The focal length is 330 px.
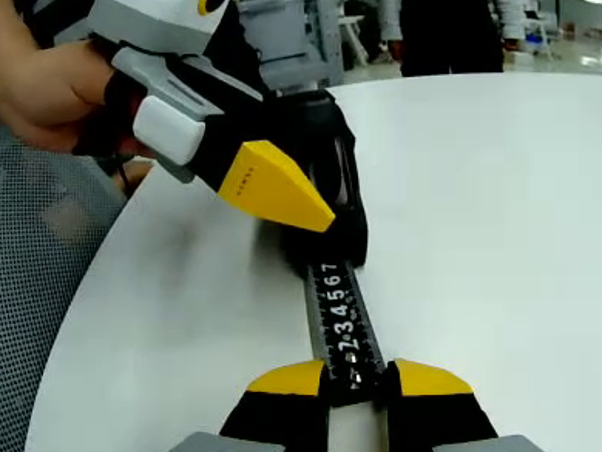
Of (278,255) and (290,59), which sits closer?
(278,255)

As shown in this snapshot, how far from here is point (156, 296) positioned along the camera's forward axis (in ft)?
0.696

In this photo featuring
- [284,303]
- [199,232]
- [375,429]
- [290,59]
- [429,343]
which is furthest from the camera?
[290,59]

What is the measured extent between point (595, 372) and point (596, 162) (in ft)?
0.762

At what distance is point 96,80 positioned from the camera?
0.139m

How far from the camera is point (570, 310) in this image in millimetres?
125

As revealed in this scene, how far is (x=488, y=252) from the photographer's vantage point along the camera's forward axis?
0.177 meters

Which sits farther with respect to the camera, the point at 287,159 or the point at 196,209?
the point at 196,209

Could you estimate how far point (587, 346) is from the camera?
10.6 centimetres

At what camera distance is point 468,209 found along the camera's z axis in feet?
0.699

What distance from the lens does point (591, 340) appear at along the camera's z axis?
0.107 m

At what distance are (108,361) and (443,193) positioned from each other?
0.882 ft

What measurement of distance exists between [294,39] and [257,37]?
0.157 metres

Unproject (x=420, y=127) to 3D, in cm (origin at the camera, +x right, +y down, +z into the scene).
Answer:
(13.7, -11.5, 34.9)

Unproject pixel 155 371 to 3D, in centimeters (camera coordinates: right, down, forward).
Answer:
(-8.6, 8.3, 16.2)

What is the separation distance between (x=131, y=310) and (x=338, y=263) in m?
0.149

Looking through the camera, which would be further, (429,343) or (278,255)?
(278,255)

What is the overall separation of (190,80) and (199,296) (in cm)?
13.3

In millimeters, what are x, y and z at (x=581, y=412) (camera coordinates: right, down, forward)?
(112, 87, 84)

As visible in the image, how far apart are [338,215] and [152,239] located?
7.15 inches

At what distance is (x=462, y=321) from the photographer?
0.478ft

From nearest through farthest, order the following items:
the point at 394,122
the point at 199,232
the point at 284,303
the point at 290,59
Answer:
the point at 284,303
the point at 199,232
the point at 394,122
the point at 290,59

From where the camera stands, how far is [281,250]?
0.747 feet
